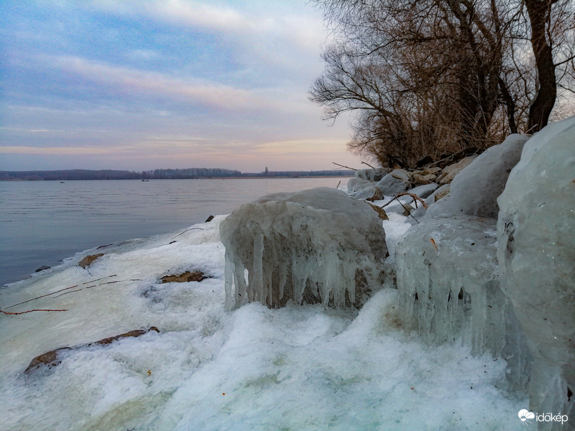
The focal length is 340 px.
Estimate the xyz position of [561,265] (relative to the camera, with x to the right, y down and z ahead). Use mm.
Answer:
(1032, 189, 1270)

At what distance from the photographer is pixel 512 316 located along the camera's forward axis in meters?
1.75

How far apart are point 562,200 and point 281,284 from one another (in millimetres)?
2136

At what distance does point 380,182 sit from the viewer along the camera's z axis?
469 inches

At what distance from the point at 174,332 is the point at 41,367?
0.91 metres

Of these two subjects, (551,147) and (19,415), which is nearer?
(551,147)

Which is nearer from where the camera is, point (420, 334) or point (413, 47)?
point (420, 334)

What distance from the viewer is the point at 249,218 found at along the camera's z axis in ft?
9.73

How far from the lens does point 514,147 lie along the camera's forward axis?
8.50 ft

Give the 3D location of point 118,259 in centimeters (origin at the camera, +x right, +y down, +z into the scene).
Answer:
(-289, 75, 577)

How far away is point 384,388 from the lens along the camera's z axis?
1.79 metres

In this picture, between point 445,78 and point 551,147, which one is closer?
point 551,147

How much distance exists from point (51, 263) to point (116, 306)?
3.71 metres

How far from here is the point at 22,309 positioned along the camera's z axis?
3979 mm

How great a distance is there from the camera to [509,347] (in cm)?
178

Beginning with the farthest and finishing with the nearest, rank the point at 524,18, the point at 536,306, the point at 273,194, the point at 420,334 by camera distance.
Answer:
the point at 524,18 → the point at 273,194 → the point at 420,334 → the point at 536,306

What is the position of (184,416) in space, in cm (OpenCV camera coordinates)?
(-53, 102, 172)

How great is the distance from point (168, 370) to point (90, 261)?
4208mm

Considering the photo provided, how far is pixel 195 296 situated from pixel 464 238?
105 inches

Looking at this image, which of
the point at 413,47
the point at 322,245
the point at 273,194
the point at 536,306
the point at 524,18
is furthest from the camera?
the point at 413,47

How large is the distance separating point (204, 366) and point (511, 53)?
9.22 m

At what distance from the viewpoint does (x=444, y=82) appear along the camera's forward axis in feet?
28.6

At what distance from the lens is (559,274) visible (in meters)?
1.28
